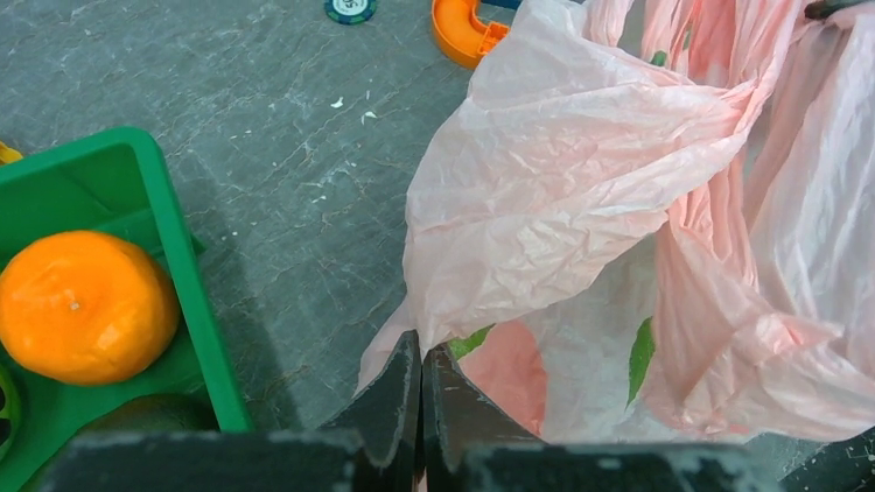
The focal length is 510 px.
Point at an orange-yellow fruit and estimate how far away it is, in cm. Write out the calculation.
Location: (86, 311)
Edges: (61, 380), (109, 236)
Size in pixels = √((109 − 61)² + (380 − 236)²) = 152 px
True size ≈ 7.4 cm
Distance from the camera = focal length × true size ÷ size in pixels = 510 × 7.4 ÷ 152 = 24.8 cm
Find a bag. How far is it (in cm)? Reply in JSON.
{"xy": [592, 226], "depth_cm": 11.8}
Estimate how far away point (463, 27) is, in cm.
37.2
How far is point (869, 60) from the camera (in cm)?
12.2
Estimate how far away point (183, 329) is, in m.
0.29
